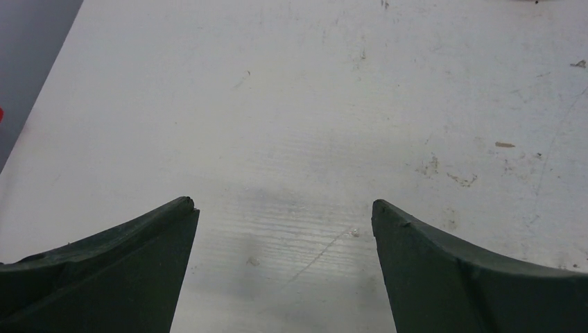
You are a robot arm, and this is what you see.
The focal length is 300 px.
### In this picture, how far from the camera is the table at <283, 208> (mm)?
Looks like 212 millimeters.

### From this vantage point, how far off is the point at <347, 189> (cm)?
Approximately 21.2 centimeters.

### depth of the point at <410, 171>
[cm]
That's 21.1 centimeters.

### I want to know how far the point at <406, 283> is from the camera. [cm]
Approximately 10.2 centimeters.

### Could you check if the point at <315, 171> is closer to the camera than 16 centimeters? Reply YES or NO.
NO

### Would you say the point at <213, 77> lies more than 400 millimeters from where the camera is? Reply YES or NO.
NO

